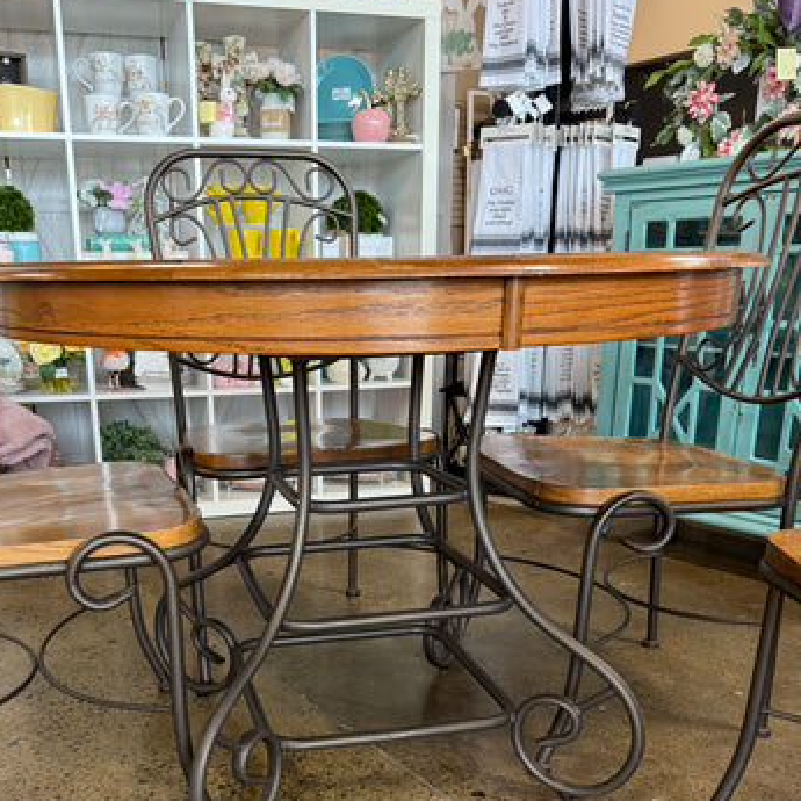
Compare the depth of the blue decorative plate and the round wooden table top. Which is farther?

the blue decorative plate

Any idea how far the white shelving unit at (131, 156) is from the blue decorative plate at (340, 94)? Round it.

0.7 m

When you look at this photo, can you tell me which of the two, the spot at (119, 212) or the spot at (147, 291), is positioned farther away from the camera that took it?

the spot at (119, 212)

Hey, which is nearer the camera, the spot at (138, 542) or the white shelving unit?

the spot at (138, 542)

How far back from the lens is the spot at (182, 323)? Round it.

1.9 m

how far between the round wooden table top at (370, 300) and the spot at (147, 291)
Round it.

0.3 m

